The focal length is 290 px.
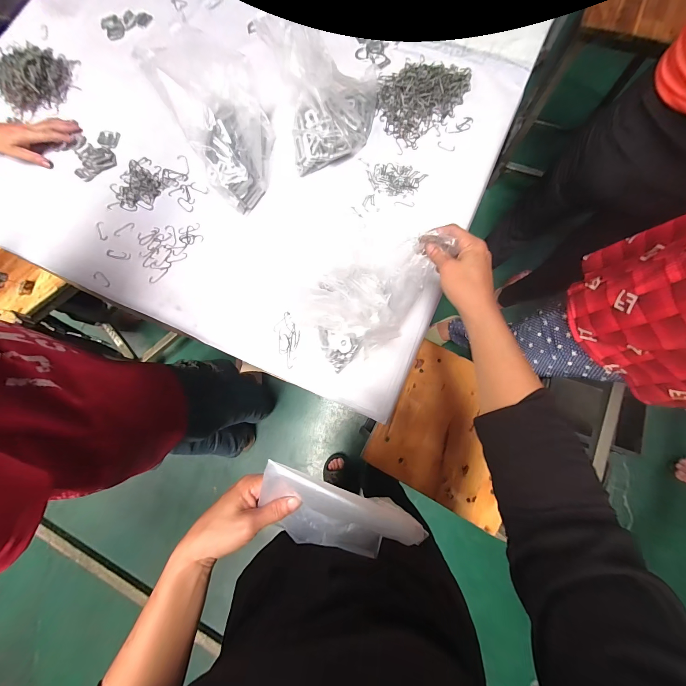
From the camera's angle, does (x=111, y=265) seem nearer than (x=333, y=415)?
Yes

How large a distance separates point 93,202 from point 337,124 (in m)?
0.512

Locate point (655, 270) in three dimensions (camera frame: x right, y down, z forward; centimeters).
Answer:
(44.1, -10.2, 41.6)

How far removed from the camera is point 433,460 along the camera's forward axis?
24.00 inches

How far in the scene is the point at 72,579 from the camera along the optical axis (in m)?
1.317

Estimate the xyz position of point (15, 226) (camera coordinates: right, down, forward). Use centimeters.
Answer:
(-65.2, -23.2, 58.6)

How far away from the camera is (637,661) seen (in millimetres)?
152

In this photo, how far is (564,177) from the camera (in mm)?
668

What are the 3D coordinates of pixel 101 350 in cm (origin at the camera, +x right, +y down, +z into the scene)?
(-98.0, 3.1, 119.7)

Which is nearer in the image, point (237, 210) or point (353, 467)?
point (237, 210)

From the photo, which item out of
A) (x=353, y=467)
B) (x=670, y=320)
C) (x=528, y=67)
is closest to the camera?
(x=670, y=320)

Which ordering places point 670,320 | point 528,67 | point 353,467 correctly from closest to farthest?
1. point 670,320
2. point 528,67
3. point 353,467

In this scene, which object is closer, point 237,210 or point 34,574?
point 237,210

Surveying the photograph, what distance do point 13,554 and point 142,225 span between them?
0.543 m

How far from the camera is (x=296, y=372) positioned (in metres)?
0.503

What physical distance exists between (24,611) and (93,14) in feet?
6.772

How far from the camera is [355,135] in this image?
552mm

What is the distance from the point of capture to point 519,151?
1182 millimetres

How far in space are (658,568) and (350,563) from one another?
1444 millimetres

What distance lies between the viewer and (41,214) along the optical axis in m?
0.593

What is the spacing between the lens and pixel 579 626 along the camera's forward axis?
6.91 inches

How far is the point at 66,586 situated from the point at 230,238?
177.5 cm

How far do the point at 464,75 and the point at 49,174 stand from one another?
0.870m
